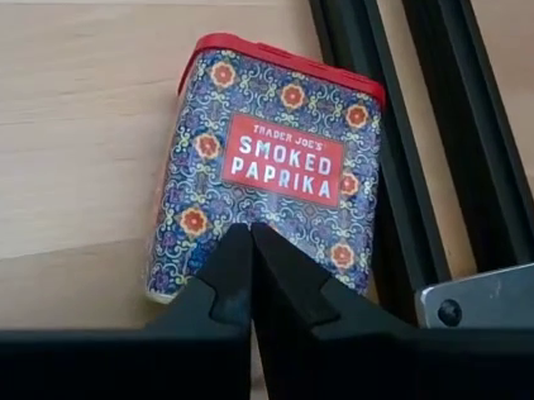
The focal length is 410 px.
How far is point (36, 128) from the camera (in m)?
0.150
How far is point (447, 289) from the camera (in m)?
0.153
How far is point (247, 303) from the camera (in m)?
0.065
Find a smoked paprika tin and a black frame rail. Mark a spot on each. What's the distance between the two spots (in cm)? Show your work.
Smoked paprika tin: at (273, 165), depth ≈ 12.2 cm
Black frame rail: at (501, 218), depth ≈ 17.3 cm
Offset across the image ≈ 10.7 cm
Depth offset = 17.3 - 12.2 = 5.1 cm
Total distance = √(offset across the image² + depth offset²) = √(10.7² + 5.1²) = 11.9 cm
